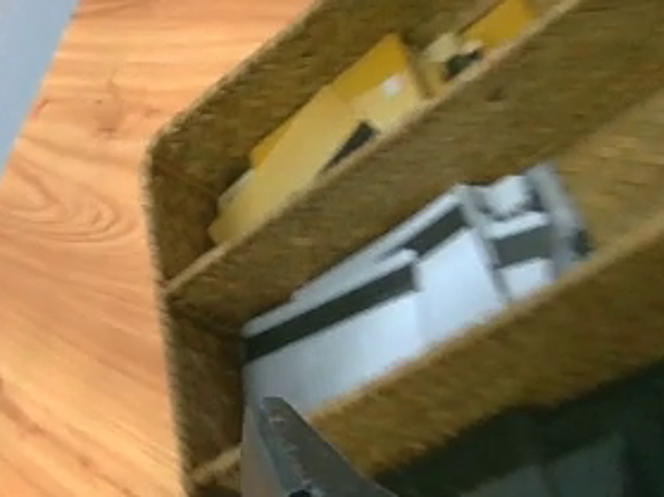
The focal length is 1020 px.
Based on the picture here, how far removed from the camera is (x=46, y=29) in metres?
0.72

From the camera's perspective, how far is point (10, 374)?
0.57 meters

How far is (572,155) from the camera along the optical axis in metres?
0.39

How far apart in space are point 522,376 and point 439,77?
0.14m

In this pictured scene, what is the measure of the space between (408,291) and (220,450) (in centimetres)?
9.1

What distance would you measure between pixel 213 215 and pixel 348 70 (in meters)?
0.09

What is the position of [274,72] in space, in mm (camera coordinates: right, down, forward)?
(-26, -74, 438)

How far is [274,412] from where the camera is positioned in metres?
0.13

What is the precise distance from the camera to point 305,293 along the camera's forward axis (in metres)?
0.41

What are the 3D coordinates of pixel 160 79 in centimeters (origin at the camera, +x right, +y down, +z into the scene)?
(-9.9, -9.7, 58.3)

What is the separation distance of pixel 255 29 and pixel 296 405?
0.23 metres

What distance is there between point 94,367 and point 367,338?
19.5 cm

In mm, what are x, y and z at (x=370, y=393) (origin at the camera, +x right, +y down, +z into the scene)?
(11, 46, 327)

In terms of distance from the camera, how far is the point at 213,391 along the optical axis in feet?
1.31

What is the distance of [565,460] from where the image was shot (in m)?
0.33

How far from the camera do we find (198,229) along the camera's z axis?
1.519 ft

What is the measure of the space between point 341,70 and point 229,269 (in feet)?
0.35

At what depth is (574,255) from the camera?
362 mm

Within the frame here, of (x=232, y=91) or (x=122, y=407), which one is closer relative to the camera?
(x=232, y=91)
